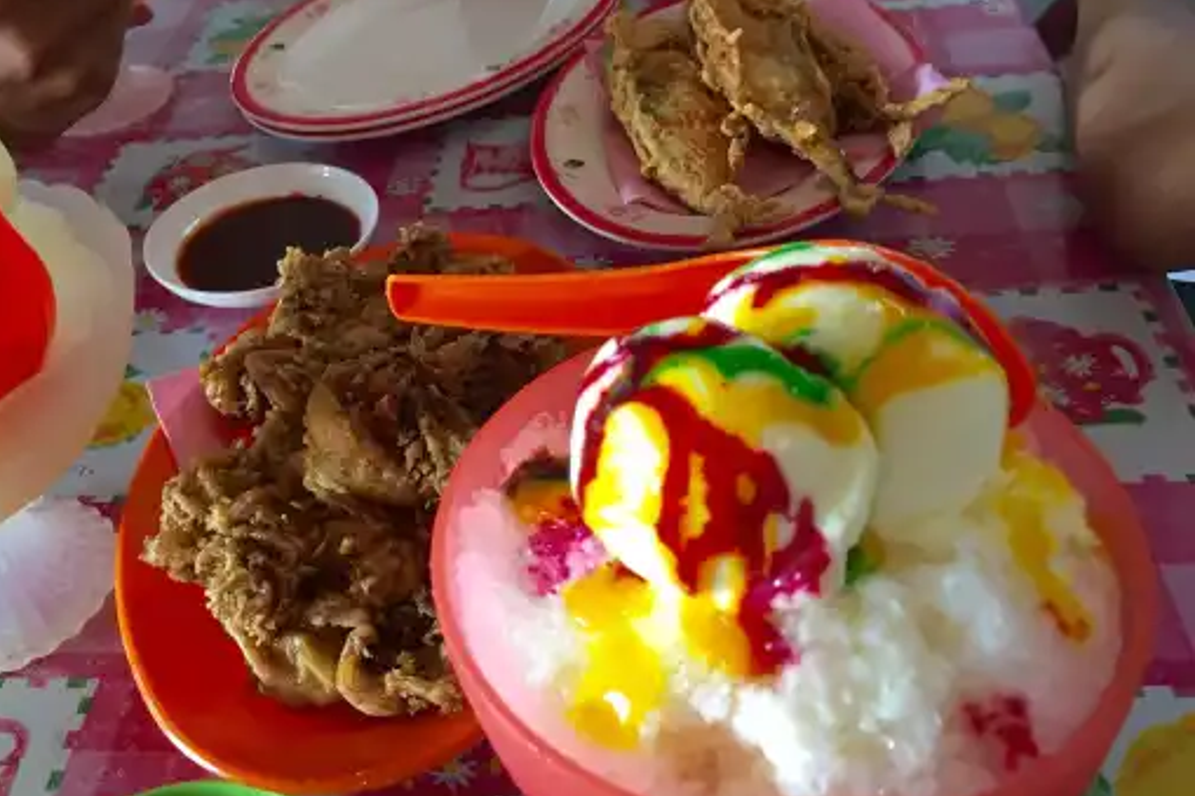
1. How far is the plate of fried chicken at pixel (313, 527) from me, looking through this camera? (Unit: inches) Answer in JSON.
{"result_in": 19.4}
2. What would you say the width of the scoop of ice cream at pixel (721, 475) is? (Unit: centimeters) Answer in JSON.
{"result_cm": 5.2}
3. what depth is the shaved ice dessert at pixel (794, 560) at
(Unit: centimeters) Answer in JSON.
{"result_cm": 36.0}
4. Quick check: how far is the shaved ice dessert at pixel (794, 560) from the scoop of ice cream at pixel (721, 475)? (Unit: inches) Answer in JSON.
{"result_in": 0.8}
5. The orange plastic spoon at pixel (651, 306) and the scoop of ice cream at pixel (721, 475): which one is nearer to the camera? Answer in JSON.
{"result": "scoop of ice cream"}
